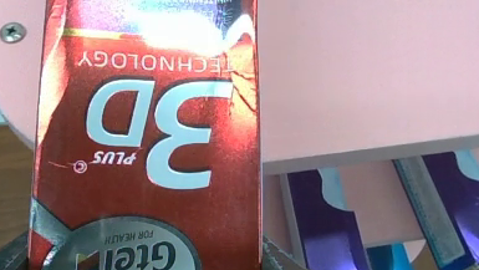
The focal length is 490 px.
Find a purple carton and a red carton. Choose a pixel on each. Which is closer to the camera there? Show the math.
Purple carton: pixel (468, 227), depth ~ 32.5 cm
Red carton: pixel (147, 235), depth ~ 11.4 cm
Depths: 11.4 < 32.5
Closer to the camera: red carton
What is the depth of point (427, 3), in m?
0.26
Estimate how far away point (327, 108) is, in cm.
22.5
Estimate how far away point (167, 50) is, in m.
0.12
